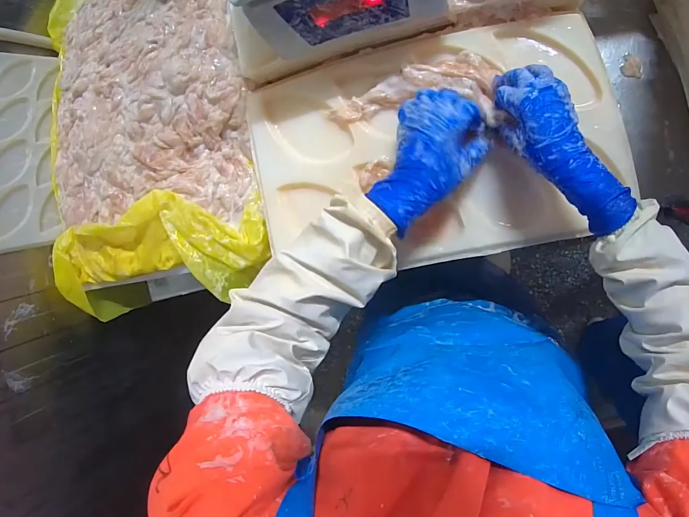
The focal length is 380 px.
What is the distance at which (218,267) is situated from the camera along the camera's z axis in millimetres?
557

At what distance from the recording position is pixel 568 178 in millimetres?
303

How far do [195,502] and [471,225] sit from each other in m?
0.398

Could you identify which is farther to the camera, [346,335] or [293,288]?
[346,335]

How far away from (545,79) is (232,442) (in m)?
0.441

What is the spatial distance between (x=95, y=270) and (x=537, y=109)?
81.3 cm

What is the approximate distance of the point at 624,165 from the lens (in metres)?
0.355

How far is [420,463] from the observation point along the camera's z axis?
202 mm

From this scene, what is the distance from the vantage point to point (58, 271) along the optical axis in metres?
0.649

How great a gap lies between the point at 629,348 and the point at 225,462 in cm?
38.6

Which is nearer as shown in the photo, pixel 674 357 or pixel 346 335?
pixel 674 357

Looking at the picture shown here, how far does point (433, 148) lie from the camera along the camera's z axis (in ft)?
1.172

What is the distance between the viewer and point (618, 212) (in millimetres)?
273

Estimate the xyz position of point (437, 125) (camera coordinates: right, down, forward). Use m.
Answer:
(0.093, -0.136, 0.359)

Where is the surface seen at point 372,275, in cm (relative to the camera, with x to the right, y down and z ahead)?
(2.7, 1.6, 36.9)

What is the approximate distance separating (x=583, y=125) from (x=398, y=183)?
246mm

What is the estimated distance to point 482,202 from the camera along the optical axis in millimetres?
431

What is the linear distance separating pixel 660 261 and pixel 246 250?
1.639ft

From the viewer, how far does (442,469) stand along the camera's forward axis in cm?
19.9

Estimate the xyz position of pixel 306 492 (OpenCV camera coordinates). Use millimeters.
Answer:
(-25, 152, 211)
